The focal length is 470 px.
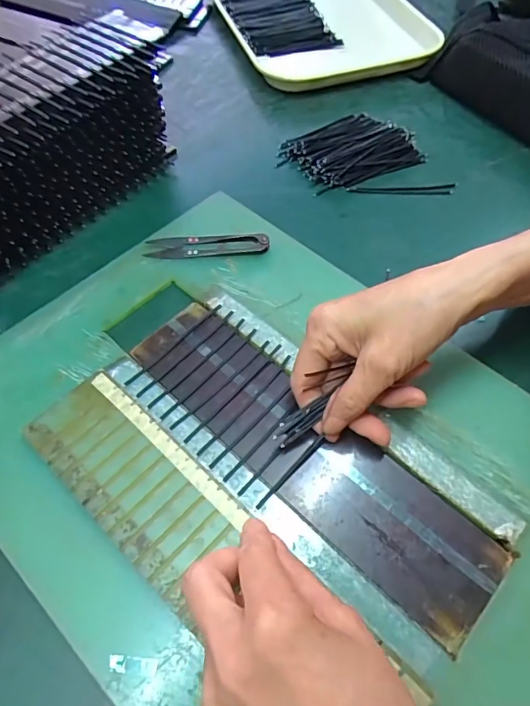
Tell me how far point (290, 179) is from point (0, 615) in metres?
0.402

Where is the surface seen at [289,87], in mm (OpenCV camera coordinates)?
(26, -286, 513)

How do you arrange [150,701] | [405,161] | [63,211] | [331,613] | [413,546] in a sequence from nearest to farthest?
[331,613] < [150,701] < [413,546] < [63,211] < [405,161]

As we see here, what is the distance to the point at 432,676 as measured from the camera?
0.775 ft

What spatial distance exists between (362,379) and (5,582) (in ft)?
0.747

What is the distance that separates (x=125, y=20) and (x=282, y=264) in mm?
243

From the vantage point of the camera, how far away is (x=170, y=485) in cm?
28.5

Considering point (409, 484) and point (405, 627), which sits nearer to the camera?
point (405, 627)

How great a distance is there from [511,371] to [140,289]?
11.10 inches

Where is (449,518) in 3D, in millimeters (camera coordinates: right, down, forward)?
(110, 98, 279)

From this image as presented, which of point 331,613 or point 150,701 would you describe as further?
point 150,701

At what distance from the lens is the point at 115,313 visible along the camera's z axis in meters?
0.358

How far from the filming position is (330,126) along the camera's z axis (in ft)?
1.579

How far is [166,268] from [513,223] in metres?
0.316

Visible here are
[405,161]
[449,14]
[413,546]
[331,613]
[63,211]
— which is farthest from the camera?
[449,14]

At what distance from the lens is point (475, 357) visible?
0.339m

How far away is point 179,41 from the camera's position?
0.560 m

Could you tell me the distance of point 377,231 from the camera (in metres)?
0.415

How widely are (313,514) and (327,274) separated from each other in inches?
7.51

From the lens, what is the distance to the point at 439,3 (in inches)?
26.37

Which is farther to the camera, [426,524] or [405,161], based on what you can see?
[405,161]

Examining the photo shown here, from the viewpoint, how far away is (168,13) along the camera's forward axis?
1.812 ft

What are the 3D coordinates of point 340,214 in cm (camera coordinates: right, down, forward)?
(6.8, -12.4, 42.6)
